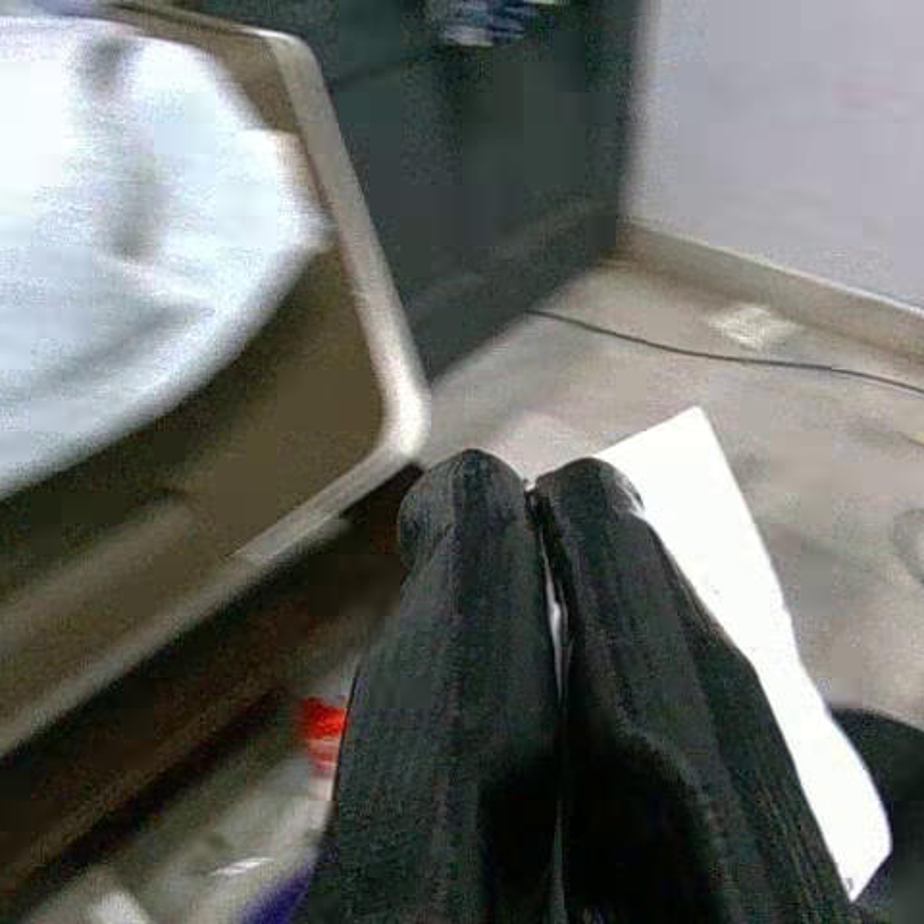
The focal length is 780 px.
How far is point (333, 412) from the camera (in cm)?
35.8
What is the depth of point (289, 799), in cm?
80.6
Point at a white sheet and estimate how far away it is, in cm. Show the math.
Pixel: (674, 462)
Endpoints: (647, 429), (888, 846)
Size in pixels = √((888 - 647)² + (846 - 429)²) = 482 px
True size ≈ 7.3 cm
Depth = focal length × true size / size in pixels = 780 × 7.3 / 482 = 11.8 cm
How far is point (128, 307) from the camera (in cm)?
25.5
